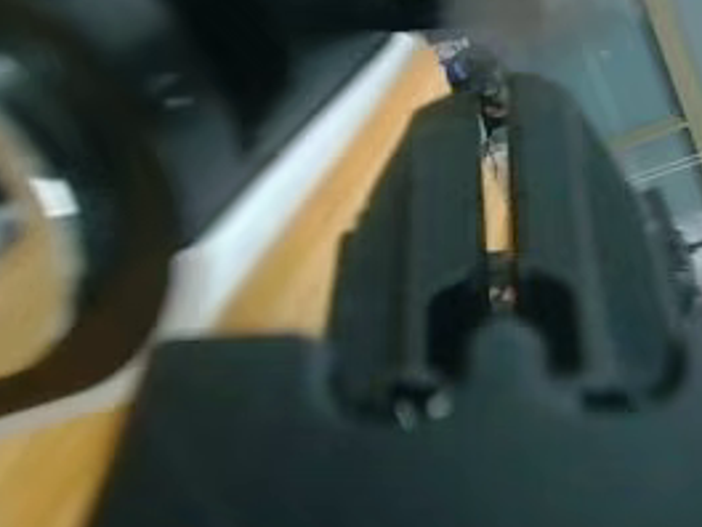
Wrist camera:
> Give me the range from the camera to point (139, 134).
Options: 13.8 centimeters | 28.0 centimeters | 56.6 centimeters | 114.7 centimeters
13.8 centimeters
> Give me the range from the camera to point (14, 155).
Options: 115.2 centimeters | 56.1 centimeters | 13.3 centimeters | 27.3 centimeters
13.3 centimeters
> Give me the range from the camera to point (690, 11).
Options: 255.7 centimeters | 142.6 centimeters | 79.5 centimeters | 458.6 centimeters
255.7 centimeters
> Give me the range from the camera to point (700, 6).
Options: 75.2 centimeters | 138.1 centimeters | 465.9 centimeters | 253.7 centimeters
253.7 centimeters
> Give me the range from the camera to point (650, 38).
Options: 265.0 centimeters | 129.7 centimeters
265.0 centimeters
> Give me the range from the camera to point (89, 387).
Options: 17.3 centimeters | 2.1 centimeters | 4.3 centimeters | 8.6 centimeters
17.3 centimeters
